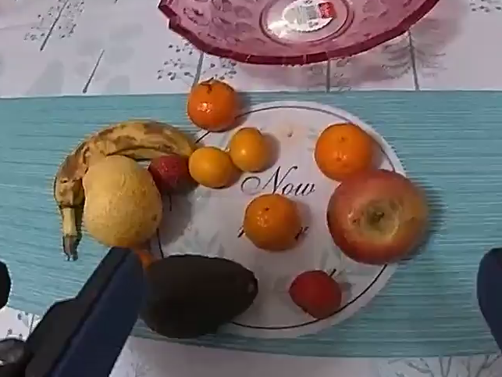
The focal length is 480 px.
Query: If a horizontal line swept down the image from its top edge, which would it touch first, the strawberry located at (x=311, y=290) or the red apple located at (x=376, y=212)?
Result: the red apple
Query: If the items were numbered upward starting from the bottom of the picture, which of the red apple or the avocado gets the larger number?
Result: the red apple
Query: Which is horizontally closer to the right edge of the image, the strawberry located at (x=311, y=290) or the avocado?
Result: the strawberry
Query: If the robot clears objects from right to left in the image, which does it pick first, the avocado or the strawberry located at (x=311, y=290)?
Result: the strawberry
